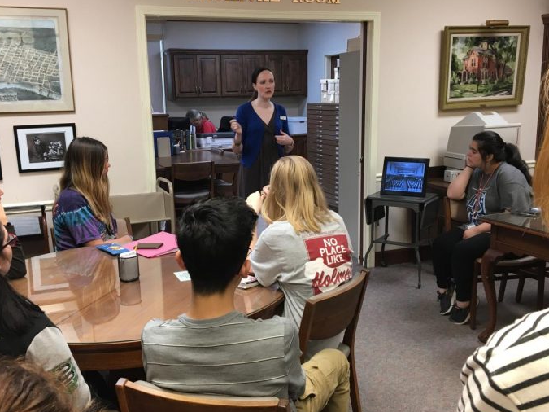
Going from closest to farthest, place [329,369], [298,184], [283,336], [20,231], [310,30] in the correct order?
[283,336], [329,369], [298,184], [20,231], [310,30]

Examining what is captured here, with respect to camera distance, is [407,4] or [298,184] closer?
[298,184]

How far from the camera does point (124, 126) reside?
3816 mm

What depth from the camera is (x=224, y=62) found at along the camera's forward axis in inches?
339

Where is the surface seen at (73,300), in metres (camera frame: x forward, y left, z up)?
(2.07, 0.78, -0.36)

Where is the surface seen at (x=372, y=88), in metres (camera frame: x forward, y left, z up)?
(4.39, -0.78, 0.94)

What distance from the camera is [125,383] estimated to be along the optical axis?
49.8 inches

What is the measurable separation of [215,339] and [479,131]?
3528 millimetres

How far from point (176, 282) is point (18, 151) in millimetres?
1956

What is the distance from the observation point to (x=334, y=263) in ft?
7.25

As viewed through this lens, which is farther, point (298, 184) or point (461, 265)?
point (461, 265)

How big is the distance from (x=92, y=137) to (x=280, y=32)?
6047 millimetres

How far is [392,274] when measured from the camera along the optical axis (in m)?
4.51

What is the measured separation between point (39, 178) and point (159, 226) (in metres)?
0.94

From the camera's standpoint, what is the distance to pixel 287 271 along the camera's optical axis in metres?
2.11

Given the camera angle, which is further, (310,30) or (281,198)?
(310,30)

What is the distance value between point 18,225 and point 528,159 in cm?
432

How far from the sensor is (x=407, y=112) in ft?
14.9

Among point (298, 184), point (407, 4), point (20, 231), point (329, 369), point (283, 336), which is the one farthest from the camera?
point (407, 4)

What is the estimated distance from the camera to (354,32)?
7763mm

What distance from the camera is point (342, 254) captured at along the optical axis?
225 cm

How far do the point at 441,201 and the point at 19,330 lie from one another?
12.2 feet

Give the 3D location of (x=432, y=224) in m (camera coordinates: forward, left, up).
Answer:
(4.55, -1.32, -0.16)
